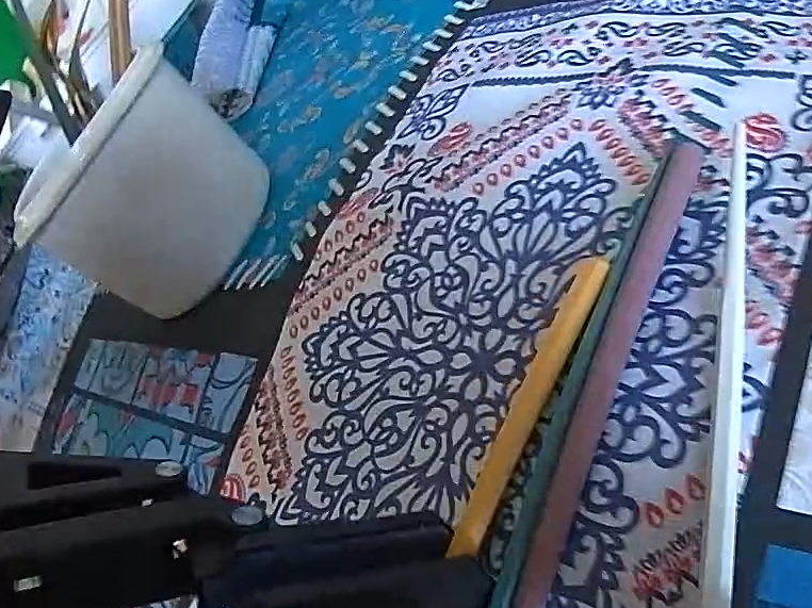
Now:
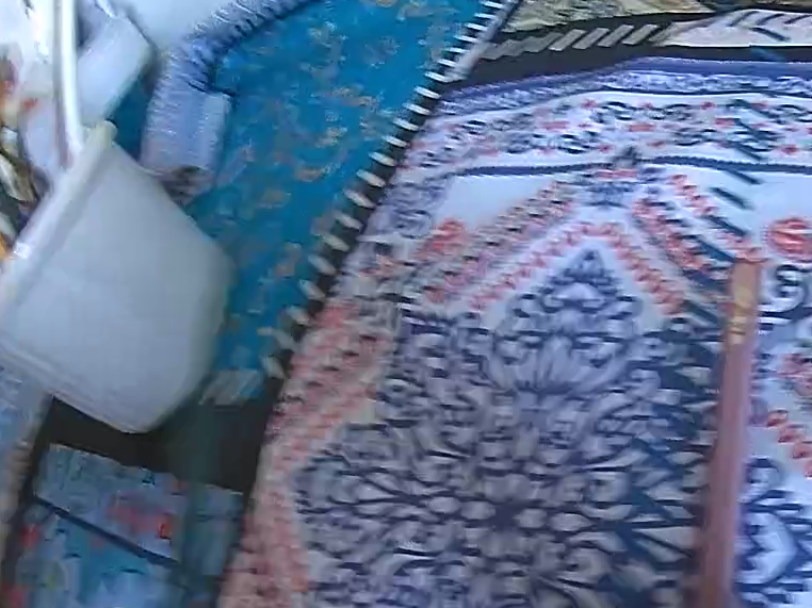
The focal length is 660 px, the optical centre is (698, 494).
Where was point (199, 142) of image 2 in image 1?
[244, 67]
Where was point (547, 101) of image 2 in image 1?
[556, 23]
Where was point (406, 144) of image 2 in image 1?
[430, 62]
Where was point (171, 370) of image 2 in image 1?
[205, 260]
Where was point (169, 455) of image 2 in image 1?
[198, 333]
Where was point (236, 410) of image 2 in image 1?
[262, 291]
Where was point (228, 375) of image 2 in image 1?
[260, 262]
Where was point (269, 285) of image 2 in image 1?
[301, 186]
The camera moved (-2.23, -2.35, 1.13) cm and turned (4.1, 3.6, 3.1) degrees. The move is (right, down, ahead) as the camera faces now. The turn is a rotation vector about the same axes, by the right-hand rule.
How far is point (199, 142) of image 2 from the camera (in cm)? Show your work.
In image 1: (244, 67)
Lens distortion: too large to triangulate
Depth ≈ 22.9 cm
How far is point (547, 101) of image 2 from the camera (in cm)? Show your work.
In image 1: (556, 23)
Lens distortion: too large to triangulate
Depth ≈ 19.2 cm
